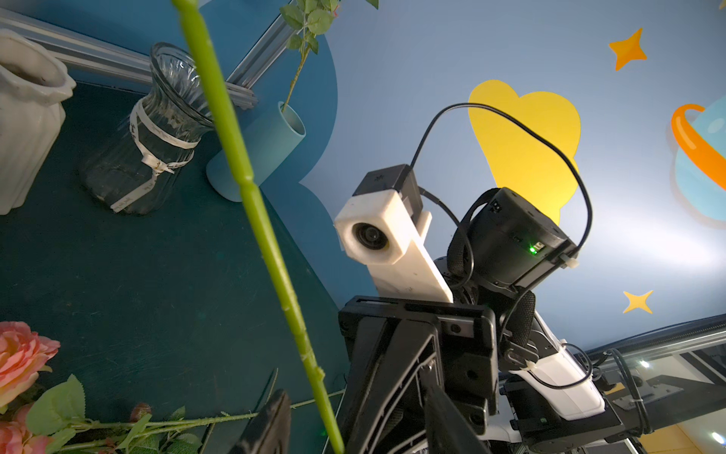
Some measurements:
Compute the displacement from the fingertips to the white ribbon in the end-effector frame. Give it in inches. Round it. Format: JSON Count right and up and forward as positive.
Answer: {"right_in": -10, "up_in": 2, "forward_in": 10}
